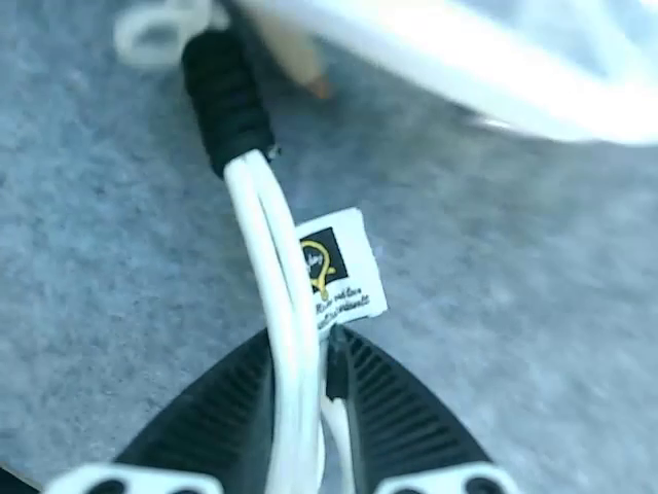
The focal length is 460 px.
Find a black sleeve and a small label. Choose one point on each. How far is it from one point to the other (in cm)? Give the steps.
Black sleeve: pixel (224, 98), depth ≈ 11.2 cm
Small label: pixel (334, 270), depth ≈ 12.9 cm
Difference across the image ≈ 5.0 cm
Depth difference = 12.9 − 11.2 = 1.7 cm
Straight-line distance = √(difference across the image² + depth difference²) = √(5.0² + 1.7²) = 5.3 cm
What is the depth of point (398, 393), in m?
0.099
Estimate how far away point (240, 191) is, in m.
0.112
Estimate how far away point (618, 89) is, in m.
0.119
